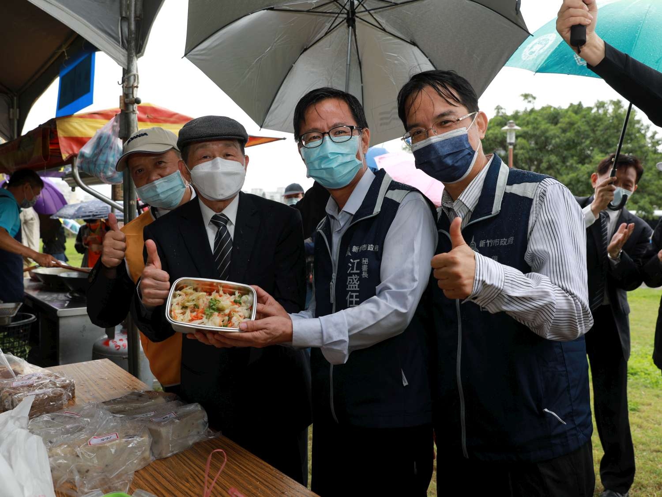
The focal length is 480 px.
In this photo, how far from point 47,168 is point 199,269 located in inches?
285

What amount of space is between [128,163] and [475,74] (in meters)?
2.32

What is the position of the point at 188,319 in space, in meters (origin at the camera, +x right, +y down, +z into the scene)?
(-0.51, 0.26, 1.74)

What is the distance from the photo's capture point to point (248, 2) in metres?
3.23

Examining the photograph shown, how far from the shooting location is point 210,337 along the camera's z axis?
5.77 feet

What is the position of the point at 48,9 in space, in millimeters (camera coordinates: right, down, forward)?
(-1819, -1536, 3100)

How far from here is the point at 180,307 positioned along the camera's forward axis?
178 cm

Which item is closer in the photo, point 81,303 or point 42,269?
point 81,303

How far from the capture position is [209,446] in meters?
1.84

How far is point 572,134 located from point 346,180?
32.2m

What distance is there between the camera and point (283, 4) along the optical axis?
3211 mm

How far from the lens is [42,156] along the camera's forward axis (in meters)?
5.38

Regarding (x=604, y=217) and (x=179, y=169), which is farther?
(x=604, y=217)

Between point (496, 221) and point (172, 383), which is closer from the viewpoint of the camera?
point (496, 221)

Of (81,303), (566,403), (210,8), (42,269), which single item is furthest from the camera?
(42,269)

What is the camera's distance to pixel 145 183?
2604 mm

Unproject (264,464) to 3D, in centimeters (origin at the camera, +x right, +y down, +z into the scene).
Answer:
(-24, 77, 171)

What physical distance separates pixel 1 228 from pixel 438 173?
4.89 metres

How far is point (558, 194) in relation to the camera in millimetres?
1588

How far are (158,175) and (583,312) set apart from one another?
6.96 feet

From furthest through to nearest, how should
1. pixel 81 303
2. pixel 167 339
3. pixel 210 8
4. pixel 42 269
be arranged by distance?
pixel 42 269 → pixel 81 303 → pixel 210 8 → pixel 167 339

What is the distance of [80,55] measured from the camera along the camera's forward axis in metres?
4.47

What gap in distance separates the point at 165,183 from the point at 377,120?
1.91 metres
